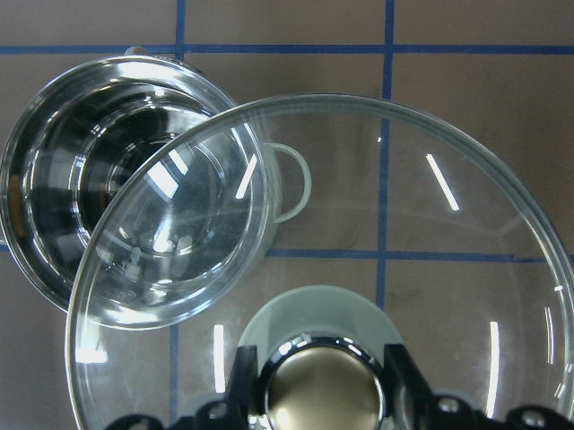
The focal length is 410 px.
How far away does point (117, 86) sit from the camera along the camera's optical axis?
36.9cm

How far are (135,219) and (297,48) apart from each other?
0.34 m

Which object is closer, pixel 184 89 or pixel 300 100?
pixel 300 100

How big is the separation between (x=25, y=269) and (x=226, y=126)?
10.63 inches

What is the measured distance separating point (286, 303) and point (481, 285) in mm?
344

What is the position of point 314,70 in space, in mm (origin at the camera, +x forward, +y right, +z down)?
(479, 25, -164)

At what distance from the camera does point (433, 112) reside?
18.67 inches

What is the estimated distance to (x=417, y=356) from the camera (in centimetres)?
47.2

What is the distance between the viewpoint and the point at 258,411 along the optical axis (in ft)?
0.47

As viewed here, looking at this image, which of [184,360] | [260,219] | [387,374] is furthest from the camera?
[184,360]

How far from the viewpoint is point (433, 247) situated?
1.567ft

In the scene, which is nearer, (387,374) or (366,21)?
(387,374)

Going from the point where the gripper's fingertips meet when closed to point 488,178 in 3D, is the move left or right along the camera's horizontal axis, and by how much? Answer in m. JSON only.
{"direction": "right", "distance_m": 0.083}

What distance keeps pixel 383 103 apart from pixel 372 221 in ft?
0.97

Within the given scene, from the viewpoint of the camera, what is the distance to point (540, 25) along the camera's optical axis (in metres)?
0.47

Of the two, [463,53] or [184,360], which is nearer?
[184,360]

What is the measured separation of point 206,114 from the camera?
0.39 m

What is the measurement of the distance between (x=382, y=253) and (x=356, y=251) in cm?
3.0

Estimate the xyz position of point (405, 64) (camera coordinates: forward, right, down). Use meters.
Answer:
(0.474, 0.130, -0.169)

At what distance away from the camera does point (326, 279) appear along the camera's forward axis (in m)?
0.48

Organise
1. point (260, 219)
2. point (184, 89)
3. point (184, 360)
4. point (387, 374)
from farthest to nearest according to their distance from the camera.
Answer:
point (184, 360)
point (184, 89)
point (260, 219)
point (387, 374)

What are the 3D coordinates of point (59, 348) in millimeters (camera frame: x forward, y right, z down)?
(502, -283, 165)

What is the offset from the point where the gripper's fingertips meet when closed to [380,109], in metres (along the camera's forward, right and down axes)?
(0.041, 0.032, -0.110)

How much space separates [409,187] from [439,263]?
9.5cm

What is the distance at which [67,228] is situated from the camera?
403 millimetres

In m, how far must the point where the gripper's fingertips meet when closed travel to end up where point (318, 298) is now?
0.03

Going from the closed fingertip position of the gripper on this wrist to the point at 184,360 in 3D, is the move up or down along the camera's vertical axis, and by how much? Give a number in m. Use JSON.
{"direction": "down", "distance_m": 0.092}
